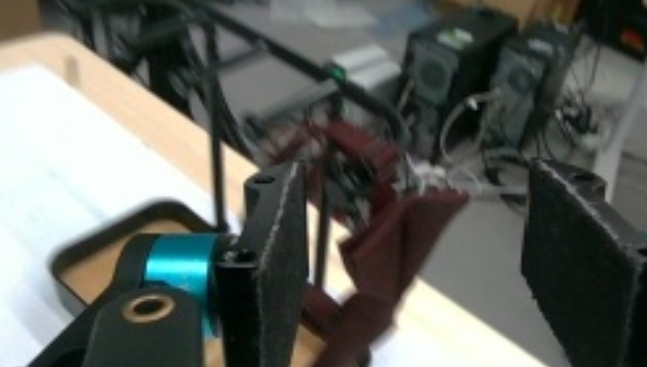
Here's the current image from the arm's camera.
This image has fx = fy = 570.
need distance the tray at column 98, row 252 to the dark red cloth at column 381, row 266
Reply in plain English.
The actual distance between the tray at column 98, row 252 and the dark red cloth at column 381, row 266 is close to 25.5cm.
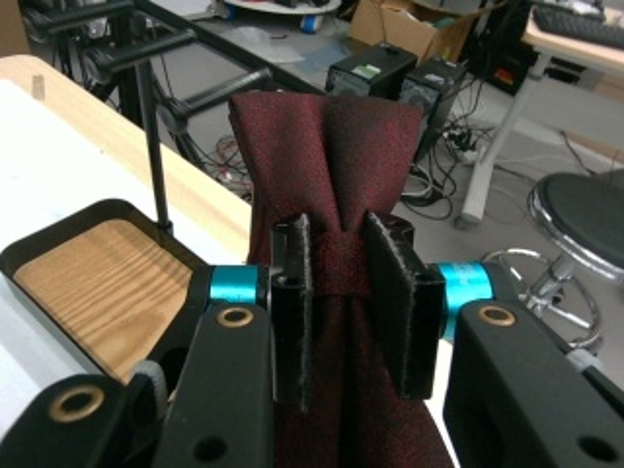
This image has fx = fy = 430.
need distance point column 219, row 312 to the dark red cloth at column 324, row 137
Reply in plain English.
The actual distance between point column 219, row 312 and the dark red cloth at column 324, row 137 is close to 8.6cm.
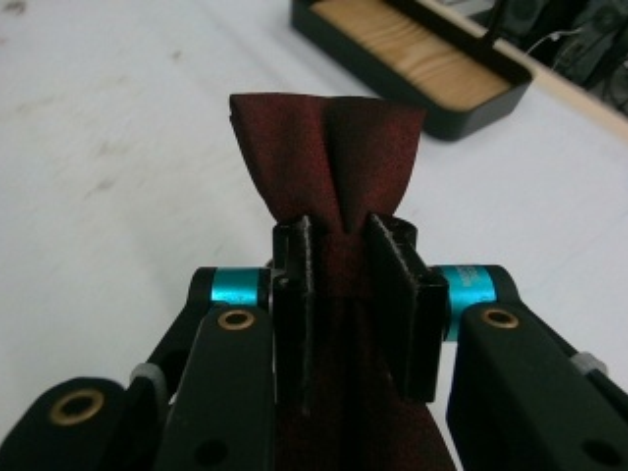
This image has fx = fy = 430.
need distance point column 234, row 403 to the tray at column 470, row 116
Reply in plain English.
The actual distance between point column 234, row 403 and the tray at column 470, row 116 is close to 28.0cm.
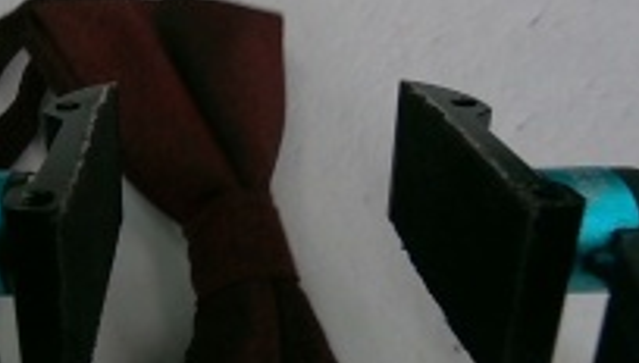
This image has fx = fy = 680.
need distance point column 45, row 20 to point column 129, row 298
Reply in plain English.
The actual distance between point column 45, row 20 and point column 129, row 298 is close to 6.8cm.
